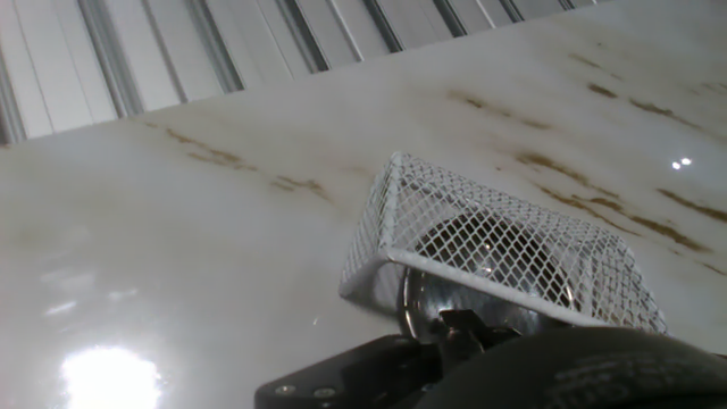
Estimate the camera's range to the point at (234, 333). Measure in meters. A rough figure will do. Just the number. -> 0.20
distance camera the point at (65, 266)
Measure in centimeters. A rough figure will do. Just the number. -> 19
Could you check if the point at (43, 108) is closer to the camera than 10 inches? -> yes
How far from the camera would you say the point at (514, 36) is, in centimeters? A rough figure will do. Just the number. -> 30
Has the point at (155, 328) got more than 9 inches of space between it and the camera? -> no
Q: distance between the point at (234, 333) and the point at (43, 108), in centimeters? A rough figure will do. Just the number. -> 12
